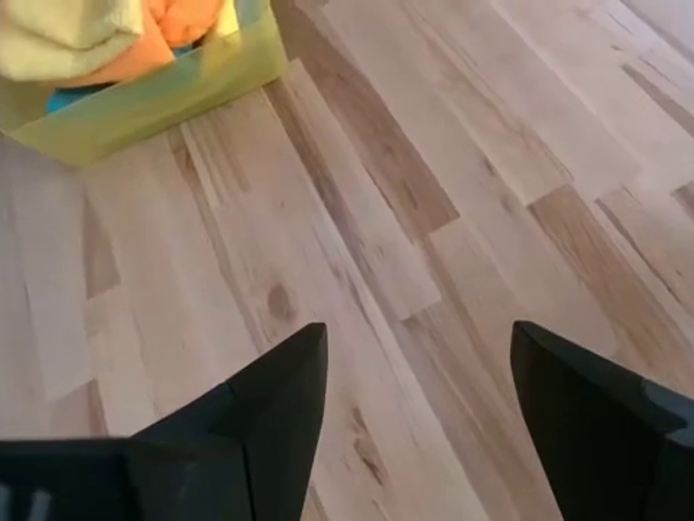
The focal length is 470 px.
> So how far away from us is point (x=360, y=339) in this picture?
The depth is 0.335 metres.
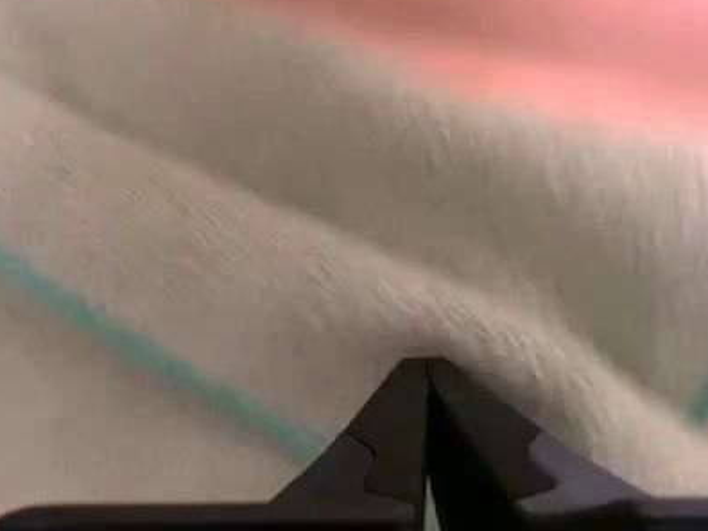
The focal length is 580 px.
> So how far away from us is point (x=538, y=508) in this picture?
The depth is 0.055 metres.
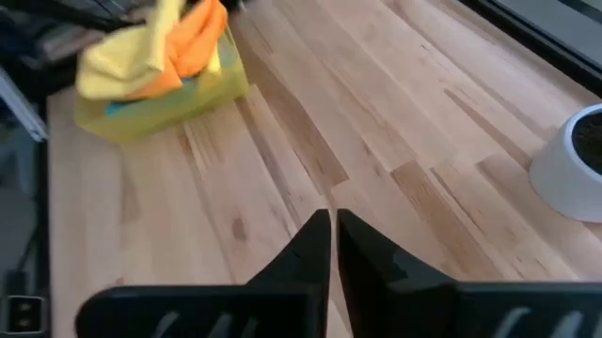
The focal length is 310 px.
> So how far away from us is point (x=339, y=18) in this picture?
The depth is 0.541 metres.
